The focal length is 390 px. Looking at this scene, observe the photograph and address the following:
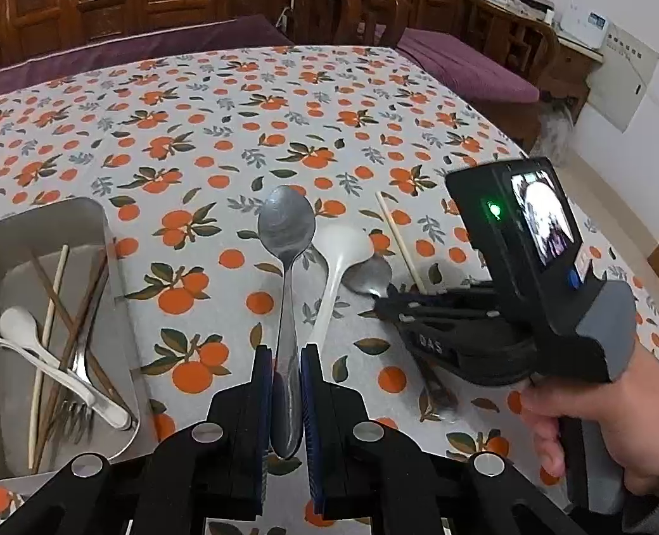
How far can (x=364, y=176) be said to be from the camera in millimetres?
419

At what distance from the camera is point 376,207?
389 millimetres

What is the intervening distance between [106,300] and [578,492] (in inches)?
14.13

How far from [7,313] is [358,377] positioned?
0.899ft

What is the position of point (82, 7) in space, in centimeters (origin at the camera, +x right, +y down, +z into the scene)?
(-75.2, -82.4, 83.4)

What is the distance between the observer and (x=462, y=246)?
14.74 inches

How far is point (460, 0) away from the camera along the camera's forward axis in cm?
131.1

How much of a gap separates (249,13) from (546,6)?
143.0 cm

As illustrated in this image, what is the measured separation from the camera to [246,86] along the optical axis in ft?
1.73

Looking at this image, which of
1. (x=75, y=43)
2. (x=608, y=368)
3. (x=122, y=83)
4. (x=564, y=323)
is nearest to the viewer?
(x=608, y=368)

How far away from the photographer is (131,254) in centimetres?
30.0

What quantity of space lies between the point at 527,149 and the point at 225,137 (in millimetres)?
1255

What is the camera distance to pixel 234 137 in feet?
1.42

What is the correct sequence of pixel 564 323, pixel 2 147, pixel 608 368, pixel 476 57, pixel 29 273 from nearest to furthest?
pixel 608 368, pixel 564 323, pixel 29 273, pixel 2 147, pixel 476 57

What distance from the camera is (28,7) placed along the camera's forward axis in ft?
2.41

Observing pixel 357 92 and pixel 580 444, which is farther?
pixel 357 92

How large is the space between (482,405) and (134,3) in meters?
1.35

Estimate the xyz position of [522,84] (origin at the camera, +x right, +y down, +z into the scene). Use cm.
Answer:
(65.2, -59.0, 107.0)

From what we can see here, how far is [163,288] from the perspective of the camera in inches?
11.27

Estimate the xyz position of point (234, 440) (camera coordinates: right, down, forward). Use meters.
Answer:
(-0.021, 0.040, 0.080)

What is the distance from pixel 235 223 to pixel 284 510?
9.56 inches

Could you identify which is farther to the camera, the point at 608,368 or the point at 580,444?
the point at 580,444

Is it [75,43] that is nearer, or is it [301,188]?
[301,188]
